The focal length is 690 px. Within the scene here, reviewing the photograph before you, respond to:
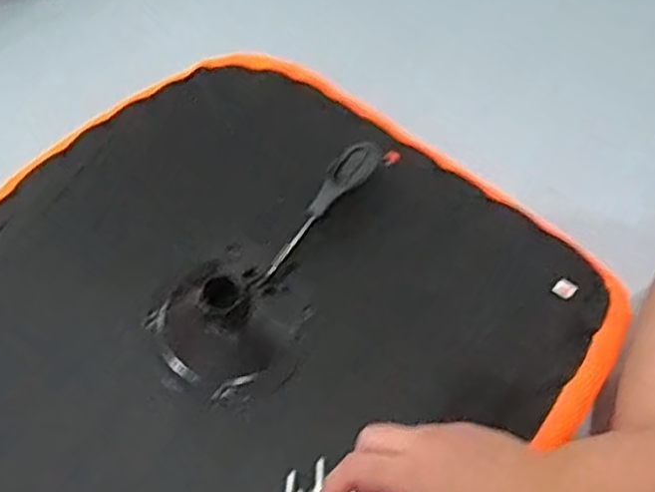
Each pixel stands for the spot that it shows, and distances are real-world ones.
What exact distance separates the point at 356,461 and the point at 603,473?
0.423ft

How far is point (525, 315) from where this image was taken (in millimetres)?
506

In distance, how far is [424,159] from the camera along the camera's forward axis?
57.9 cm

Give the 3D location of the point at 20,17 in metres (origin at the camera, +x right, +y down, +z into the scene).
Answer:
(-0.379, -0.282, 0.853)

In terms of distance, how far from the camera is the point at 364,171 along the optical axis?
529mm

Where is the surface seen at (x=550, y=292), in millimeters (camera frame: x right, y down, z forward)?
(165, 35, 507)

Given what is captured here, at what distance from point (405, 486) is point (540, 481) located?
0.230ft

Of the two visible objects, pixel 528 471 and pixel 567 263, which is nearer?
pixel 528 471

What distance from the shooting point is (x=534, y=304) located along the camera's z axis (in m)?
0.51

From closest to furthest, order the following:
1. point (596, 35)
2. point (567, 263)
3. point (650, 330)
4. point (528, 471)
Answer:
point (528, 471), point (650, 330), point (567, 263), point (596, 35)

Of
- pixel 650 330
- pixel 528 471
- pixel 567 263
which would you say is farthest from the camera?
pixel 567 263

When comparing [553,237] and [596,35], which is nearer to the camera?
[553,237]

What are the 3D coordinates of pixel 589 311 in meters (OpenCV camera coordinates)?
(0.187, 0.047, 0.491)

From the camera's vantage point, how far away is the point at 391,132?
0.60m

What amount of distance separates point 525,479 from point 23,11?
805 millimetres

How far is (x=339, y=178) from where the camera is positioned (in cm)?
53.5

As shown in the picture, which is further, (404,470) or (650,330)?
(650,330)

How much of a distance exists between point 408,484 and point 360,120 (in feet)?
1.11

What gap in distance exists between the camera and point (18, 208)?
578 mm

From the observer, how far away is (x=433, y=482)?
360 millimetres

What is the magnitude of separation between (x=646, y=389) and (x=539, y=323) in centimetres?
11.7

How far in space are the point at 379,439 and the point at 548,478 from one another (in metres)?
0.10

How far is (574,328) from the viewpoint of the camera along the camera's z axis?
0.49 m
